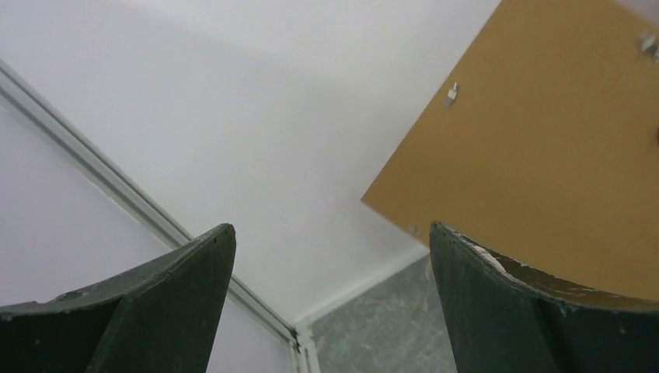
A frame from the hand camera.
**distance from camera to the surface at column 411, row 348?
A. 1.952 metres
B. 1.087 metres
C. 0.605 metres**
C

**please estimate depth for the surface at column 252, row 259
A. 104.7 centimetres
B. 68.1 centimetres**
B

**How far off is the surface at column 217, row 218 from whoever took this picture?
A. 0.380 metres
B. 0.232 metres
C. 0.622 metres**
C

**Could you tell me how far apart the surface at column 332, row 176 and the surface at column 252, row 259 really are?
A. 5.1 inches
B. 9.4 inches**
B

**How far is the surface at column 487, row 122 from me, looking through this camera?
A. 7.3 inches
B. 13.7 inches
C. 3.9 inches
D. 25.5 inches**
B

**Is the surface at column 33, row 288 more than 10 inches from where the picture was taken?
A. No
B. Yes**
B

